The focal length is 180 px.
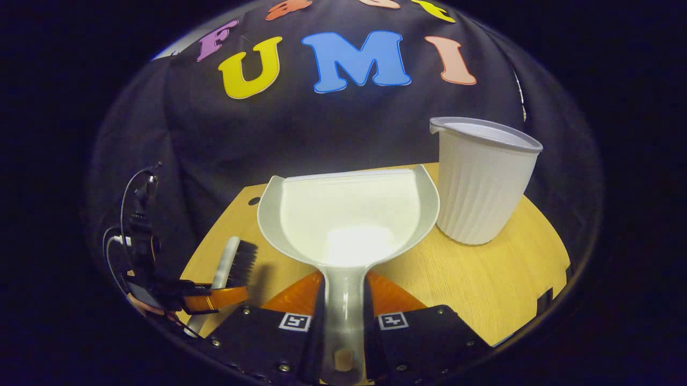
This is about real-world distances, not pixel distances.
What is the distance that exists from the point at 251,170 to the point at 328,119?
361mm

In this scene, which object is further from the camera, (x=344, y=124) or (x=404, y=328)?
(x=344, y=124)

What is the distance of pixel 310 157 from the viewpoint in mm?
564

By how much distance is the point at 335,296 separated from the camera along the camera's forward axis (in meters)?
0.115

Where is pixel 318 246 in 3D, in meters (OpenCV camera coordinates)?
(-0.019, 0.040, 0.166)

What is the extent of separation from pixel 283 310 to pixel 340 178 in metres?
0.155

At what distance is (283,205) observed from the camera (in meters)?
0.187

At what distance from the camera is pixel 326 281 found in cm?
12.1

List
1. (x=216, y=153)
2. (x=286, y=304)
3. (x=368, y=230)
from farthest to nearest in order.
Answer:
1. (x=216, y=153)
2. (x=368, y=230)
3. (x=286, y=304)

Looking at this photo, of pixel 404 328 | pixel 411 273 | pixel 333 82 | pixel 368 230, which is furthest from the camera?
pixel 333 82

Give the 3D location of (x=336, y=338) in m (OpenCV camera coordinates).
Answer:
(-0.002, 0.101, 0.091)

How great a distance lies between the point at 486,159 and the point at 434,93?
44.7 cm

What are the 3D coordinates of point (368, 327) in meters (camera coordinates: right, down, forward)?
(0.016, 0.071, 0.072)

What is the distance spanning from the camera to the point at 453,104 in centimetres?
40.6

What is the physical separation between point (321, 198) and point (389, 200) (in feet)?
0.233

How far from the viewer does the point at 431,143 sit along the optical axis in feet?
1.657

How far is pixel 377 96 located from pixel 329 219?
48.6cm

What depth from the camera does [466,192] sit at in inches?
8.30

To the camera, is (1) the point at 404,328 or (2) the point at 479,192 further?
(2) the point at 479,192

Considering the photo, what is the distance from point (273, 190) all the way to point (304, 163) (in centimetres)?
42.7

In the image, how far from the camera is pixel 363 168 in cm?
58.3

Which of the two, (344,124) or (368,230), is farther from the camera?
(344,124)

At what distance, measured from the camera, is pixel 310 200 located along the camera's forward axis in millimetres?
186
